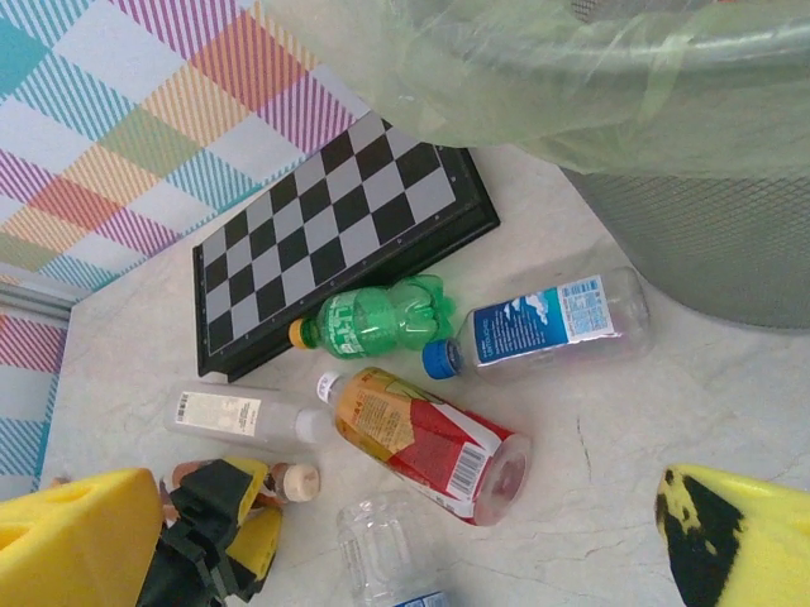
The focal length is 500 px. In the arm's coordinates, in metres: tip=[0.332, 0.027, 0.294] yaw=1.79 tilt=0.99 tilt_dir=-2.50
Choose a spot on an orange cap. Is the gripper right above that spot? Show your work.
Orange cap: pixel (298, 334)
Going straight down, the gripper lands at: (640, 509)
Error right in the image ≈ -0.264 m
Error up in the image ≈ 0.156 m
Image right, in the arm's axes = (cos(yaw), sin(yaw)) = (cos(1.79), sin(1.79)) = (-0.217, 0.976)
Image up, in the arm's axes = (-sin(yaw), cos(yaw)) = (-0.976, -0.217)
Move = error right · image right + error up · image up = -0.264 · (-0.217, 0.976) + 0.156 · (-0.976, -0.217) = (-0.095, -0.292) m
Target = tip + move = (0.332, 0.027) + (-0.095, -0.292) = (0.237, -0.265) m
Distance to move = √((-0.095)² + (-0.292)²) = 0.307 m
Lined up (within 0.02 m)? 0.307 ≥ 0.02, so no
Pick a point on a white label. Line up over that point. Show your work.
White label: pixel (239, 417)
Going straight down, the gripper lands at: (640, 509)
Error right in the image ≈ -0.320 m
Error up in the image ≈ 0.082 m
Image right, in the arm's axes = (cos(yaw), sin(yaw)) = (cos(1.79), sin(1.79)) = (-0.217, 0.976)
Image up, in the arm's axes = (-sin(yaw), cos(yaw)) = (-0.976, -0.217)
Move = error right · image right + error up · image up = -0.320 · (-0.217, 0.976) + 0.082 · (-0.976, -0.217) = (-0.011, -0.330) m
Target = tip + move = (0.332, 0.027) + (-0.011, -0.330) = (0.321, -0.303) m
Distance to move = √((-0.011)² + (-0.330)²) = 0.330 m
Lined up already (within 0.02 m)? 0.330 ≥ 0.02, so no
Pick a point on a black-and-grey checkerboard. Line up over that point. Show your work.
Black-and-grey checkerboard: pixel (342, 240)
Going straight down, the gripper lands at: (640, 509)
Error right in the image ≈ -0.215 m
Error up in the image ≈ 0.243 m
Image right, in the arm's axes = (cos(yaw), sin(yaw)) = (cos(1.79), sin(1.79)) = (-0.217, 0.976)
Image up, in the arm's axes = (-sin(yaw), cos(yaw)) = (-0.976, -0.217)
Move = error right · image right + error up · image up = -0.215 · (-0.217, 0.976) + 0.243 · (-0.976, -0.217) = (-0.191, -0.263) m
Target = tip + move = (0.332, 0.027) + (-0.191, -0.263) = (0.141, -0.236) m
Distance to move = √((-0.191)² + (-0.263)²) = 0.325 m
Lined up already (within 0.02 m)? 0.325 ≥ 0.02, so no
